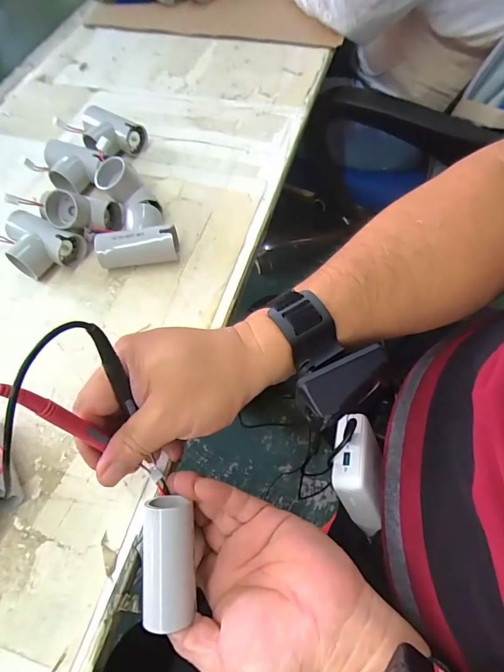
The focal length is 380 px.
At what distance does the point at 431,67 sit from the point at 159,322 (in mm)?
656

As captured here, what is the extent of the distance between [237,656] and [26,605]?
0.14 metres

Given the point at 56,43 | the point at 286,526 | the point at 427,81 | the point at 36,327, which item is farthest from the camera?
the point at 427,81

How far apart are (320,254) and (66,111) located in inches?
34.31

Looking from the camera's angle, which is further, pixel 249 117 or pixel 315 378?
pixel 249 117

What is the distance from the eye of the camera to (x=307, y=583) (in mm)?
225

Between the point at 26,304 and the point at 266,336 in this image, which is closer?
the point at 266,336

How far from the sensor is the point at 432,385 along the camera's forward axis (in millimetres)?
280

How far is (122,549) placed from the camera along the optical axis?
0.27 m

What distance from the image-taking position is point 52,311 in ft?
1.18

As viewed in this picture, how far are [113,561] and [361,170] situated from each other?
2.542ft

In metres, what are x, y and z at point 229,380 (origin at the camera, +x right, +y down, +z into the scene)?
(-0.014, 0.028, 0.240)

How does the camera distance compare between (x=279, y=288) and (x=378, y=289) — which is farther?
(x=279, y=288)

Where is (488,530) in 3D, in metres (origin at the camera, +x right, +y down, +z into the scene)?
(0.122, 0.101, 0.198)

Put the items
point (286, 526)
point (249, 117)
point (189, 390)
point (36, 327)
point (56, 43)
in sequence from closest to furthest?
point (189, 390) → point (286, 526) → point (36, 327) → point (249, 117) → point (56, 43)

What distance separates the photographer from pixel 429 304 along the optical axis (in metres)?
0.27

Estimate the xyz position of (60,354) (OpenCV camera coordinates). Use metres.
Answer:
(-0.170, 0.016, 0.340)

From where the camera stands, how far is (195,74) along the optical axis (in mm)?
526

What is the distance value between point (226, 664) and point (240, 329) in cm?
19.3

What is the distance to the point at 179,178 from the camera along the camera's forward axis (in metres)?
0.43

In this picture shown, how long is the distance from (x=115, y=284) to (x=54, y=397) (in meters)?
0.12

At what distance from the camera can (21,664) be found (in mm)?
236

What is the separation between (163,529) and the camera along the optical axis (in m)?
0.24
